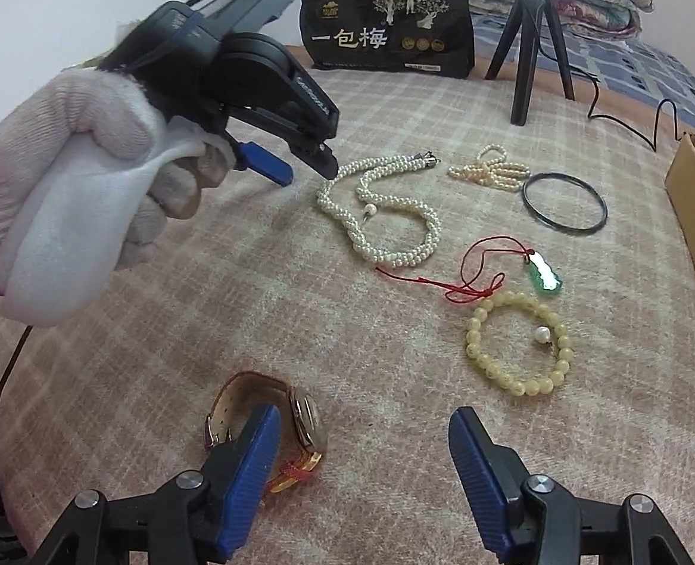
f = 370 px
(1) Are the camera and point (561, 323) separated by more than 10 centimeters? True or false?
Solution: True
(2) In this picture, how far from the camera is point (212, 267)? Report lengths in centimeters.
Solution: Approximately 24 centimeters
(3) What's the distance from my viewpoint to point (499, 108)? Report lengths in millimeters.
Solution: Approximately 347 millimeters
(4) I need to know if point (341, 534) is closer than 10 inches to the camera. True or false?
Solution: True
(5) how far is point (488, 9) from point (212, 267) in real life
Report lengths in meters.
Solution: Approximately 1.10 meters
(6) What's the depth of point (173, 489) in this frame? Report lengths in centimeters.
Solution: Approximately 6 centimeters
